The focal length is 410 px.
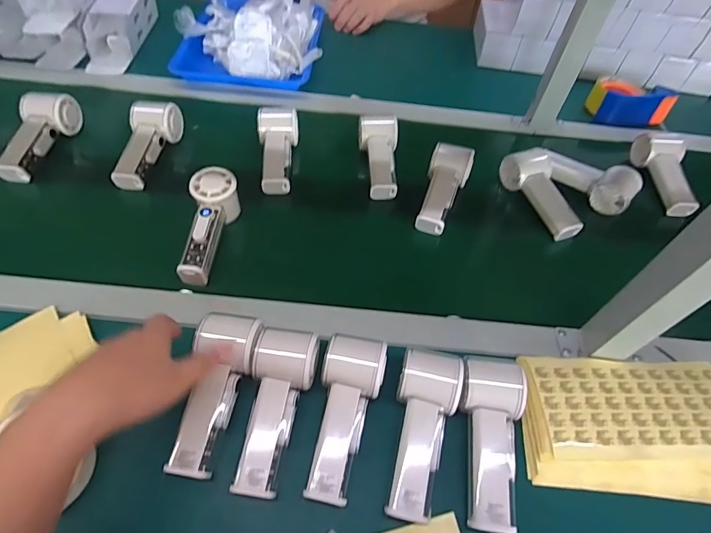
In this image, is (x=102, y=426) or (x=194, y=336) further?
(x=194, y=336)

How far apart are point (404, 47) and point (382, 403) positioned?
0.810 meters

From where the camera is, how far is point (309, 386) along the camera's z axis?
0.417 m

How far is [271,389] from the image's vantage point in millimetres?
402

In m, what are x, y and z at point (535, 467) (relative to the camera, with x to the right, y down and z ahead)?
(0.177, 0.198, 0.401)

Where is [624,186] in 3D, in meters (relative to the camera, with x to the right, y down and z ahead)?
(0.399, -0.118, 0.593)

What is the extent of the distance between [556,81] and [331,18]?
0.502 meters

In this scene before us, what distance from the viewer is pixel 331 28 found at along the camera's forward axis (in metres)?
0.903

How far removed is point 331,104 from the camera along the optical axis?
752 mm

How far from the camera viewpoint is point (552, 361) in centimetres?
45.3

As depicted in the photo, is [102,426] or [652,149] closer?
[102,426]

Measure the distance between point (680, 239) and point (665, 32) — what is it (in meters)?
0.669

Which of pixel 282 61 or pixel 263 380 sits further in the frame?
pixel 282 61

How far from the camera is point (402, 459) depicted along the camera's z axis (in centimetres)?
37.8

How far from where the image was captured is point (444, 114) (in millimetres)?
754

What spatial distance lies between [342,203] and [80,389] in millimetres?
422

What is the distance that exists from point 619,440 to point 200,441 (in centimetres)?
40.2

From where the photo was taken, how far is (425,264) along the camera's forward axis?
56.6 centimetres

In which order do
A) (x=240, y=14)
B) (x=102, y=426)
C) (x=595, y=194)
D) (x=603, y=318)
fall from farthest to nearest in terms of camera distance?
1. (x=240, y=14)
2. (x=595, y=194)
3. (x=603, y=318)
4. (x=102, y=426)

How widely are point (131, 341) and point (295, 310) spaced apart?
177 millimetres

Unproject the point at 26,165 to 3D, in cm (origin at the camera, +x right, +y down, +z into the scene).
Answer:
(-46.7, -14.4, 59.4)

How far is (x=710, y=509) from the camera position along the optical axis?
1.303ft

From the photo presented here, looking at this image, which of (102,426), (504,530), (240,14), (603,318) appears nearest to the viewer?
(102,426)
